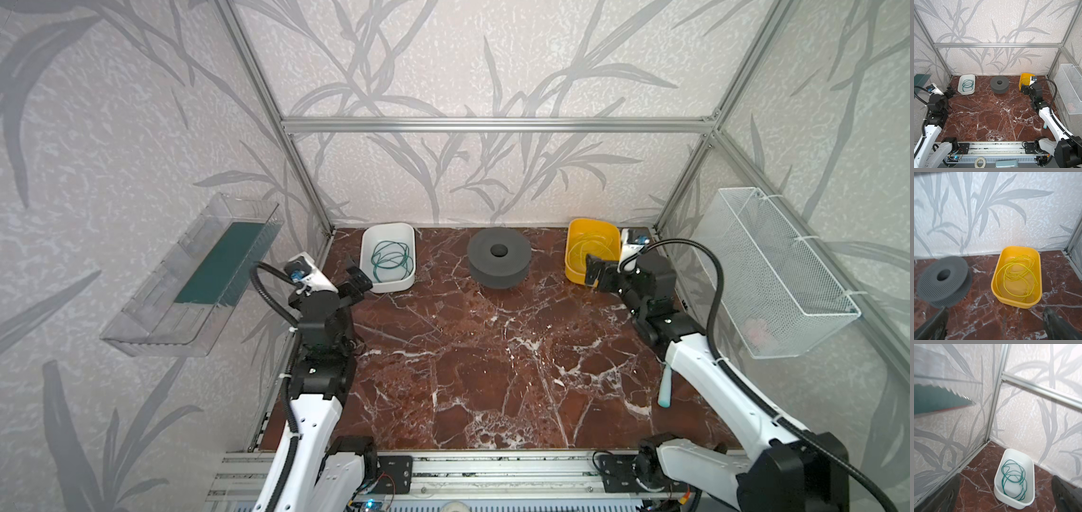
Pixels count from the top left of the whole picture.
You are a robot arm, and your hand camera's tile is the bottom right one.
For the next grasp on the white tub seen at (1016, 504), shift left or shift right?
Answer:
right
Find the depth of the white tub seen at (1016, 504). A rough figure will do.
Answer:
approximately 33 centimeters
